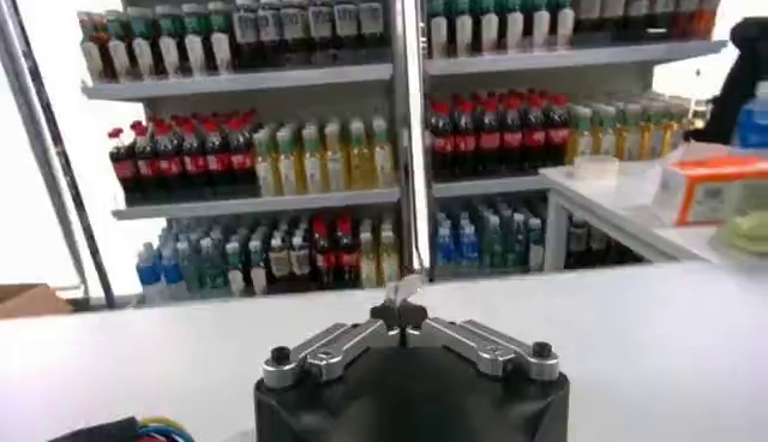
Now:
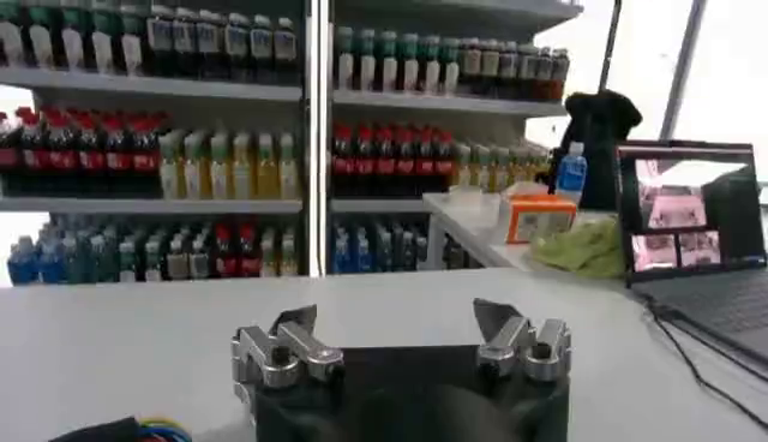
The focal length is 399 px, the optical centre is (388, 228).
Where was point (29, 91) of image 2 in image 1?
[140, 105]
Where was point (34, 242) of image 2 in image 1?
[154, 247]
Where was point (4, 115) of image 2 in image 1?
[120, 130]
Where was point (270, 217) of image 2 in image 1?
[367, 208]
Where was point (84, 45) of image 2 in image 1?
[179, 50]
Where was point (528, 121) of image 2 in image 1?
[656, 69]
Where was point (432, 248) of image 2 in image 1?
[552, 231]
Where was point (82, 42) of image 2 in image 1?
[177, 48]
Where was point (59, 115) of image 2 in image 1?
[164, 124]
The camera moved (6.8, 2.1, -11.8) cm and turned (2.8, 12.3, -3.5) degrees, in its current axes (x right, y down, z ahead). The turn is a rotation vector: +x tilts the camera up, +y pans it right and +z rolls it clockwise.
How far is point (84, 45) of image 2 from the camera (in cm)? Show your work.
Match in image 1: (179, 50)
Lens distortion: small
Corrected for the turn = (179, 50) rotated by (-2.8, -12.3, 3.5) degrees = (74, 32)
Parallax in y = 32 - 45 = -13 px
Pixels from centre = 32 - 228 = -196 px
Depth = (focal length × move down - pixels from centre × move ahead) / parallax = (399 × 2.1 - (-196) × (-11.8)) / (-13) = (837.9 - 2312.8) / (-13) = -1474.9 / (-13) = 113.5 cm
